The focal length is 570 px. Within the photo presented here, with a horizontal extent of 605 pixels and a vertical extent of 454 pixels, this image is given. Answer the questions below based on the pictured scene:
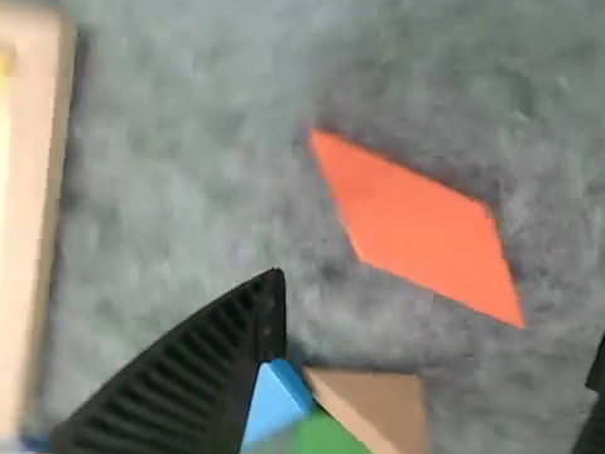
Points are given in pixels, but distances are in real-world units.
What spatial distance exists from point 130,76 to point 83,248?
5.0 cm

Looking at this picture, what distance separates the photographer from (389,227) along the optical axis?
152mm

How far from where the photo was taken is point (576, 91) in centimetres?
14.1

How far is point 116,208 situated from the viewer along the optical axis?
0.156 metres

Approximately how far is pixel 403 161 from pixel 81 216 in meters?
0.088

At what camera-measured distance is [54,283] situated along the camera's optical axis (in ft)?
0.541

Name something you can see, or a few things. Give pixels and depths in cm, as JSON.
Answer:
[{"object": "orange parallelogram", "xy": [419, 227], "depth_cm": 15.1}, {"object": "tan triangle", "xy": [382, 414], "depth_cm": 16.1}]

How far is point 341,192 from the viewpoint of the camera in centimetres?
15.0

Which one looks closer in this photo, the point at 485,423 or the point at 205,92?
the point at 205,92

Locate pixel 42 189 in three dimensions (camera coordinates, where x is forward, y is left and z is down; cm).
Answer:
(14.5, 6.5, -1.0)

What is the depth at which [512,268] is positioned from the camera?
0.522ft

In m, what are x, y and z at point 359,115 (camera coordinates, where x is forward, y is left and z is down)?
(0.145, -0.015, -0.028)

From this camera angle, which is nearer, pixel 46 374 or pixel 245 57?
pixel 245 57

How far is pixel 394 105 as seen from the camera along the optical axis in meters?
0.144

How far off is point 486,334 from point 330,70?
8.7cm

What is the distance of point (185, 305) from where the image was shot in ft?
0.547

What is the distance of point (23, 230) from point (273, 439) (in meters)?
0.095
